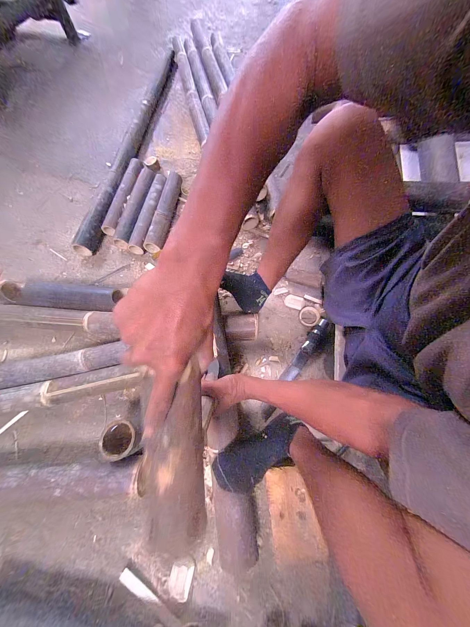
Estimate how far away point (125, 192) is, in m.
0.796
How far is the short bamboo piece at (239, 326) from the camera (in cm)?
62.7
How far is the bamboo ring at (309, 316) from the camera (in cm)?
66.2
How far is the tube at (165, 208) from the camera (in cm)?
80.6
